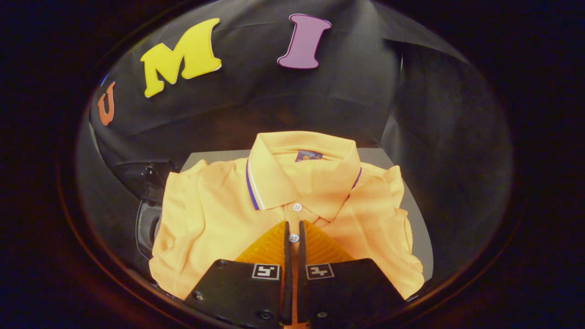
Say the depth of the spot at pixel (343, 77). Answer in cm.
39.4 cm
depth check: the spot at pixel (388, 136) vs the spot at pixel (200, 76), which is farther
the spot at pixel (388, 136)
How far is it from the spot at pixel (388, 136) over to the spot at pixel (353, 109) in cm?
17.5 cm
Which is the more distant of the spot at pixel (415, 138) and the spot at pixel (347, 112)?
the spot at pixel (347, 112)
